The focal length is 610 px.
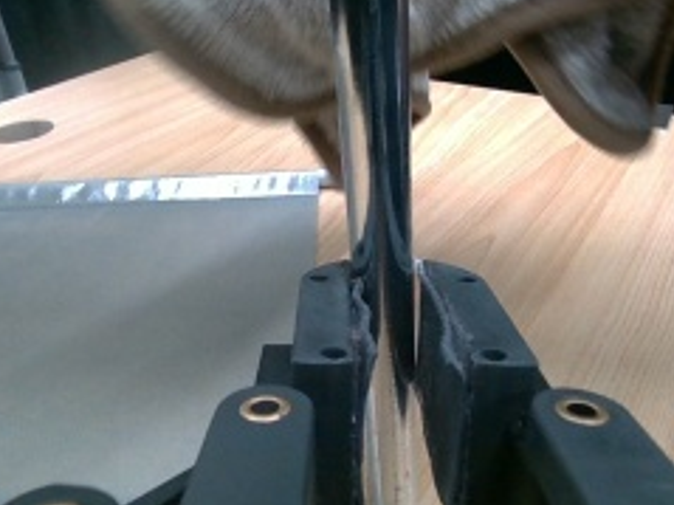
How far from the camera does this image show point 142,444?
21.1 centimetres

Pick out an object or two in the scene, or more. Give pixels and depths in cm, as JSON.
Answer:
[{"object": "upright corner post", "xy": [382, 153], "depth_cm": 8.6}]

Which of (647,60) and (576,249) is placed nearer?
(647,60)

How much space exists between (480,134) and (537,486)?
1.291ft

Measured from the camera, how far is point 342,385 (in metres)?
0.078

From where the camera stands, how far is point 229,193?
37.4cm

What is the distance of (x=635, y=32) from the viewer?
0.561ft

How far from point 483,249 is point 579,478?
0.839ft

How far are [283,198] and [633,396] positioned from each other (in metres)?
0.219

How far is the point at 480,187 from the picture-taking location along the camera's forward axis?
1.211 feet

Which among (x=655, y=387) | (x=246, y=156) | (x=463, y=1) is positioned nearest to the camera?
(x=463, y=1)

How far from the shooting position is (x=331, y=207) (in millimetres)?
355

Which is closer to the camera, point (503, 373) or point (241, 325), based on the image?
point (503, 373)

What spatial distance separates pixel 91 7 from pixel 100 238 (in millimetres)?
2054

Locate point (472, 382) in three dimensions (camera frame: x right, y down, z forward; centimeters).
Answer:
(1.7, 1.6, 7.7)

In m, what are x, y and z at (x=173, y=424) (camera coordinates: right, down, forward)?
(-0.059, 0.062, 0.218)

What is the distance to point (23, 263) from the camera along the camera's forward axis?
12.44 inches

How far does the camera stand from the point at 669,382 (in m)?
0.227
